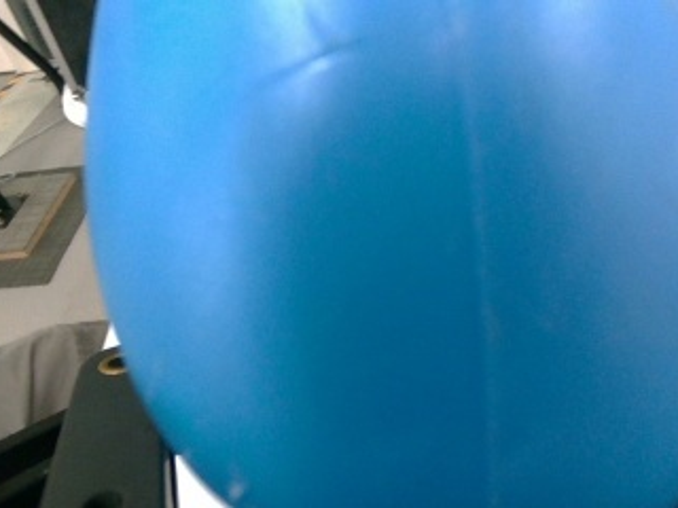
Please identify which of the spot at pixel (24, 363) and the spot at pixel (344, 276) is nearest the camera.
the spot at pixel (344, 276)
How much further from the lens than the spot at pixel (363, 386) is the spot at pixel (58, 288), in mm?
1172 millimetres
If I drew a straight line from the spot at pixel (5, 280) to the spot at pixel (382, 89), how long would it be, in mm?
1550 millimetres
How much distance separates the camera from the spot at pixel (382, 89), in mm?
44 millimetres
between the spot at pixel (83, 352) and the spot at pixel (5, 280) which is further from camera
the spot at pixel (5, 280)
